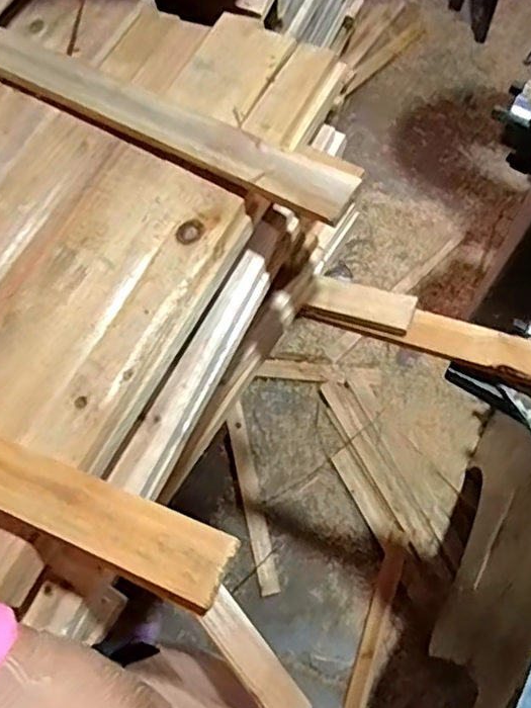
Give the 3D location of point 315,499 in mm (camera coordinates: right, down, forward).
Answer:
(109, 318, 1364)

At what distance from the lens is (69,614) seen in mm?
439

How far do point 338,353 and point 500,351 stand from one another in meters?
0.877

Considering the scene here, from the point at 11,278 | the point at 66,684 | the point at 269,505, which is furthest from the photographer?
the point at 269,505

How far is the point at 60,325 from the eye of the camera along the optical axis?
1.549 ft

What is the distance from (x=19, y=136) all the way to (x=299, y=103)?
0.242m

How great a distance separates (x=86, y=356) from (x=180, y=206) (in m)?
0.137

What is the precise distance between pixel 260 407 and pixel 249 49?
954mm

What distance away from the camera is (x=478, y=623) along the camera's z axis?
730 mm

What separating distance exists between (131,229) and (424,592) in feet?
3.429

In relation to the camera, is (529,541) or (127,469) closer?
(127,469)

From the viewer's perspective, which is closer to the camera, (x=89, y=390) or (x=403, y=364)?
(x=89, y=390)

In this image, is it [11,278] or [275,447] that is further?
[275,447]

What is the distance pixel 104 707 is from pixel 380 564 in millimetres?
1096

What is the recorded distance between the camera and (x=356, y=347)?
58.51 inches

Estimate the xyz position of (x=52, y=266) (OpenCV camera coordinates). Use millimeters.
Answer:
(-161, -66, 492)

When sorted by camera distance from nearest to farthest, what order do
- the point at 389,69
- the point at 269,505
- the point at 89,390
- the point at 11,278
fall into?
the point at 89,390 → the point at 11,278 → the point at 269,505 → the point at 389,69

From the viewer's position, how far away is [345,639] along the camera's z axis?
1.240 metres

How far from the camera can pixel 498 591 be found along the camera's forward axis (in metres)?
0.724

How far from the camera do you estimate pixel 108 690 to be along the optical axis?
0.289 metres

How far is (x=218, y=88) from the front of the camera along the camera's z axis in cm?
55.1

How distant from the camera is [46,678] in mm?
275

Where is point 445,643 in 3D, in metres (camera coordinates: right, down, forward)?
(0.239, 0.384, 0.813)
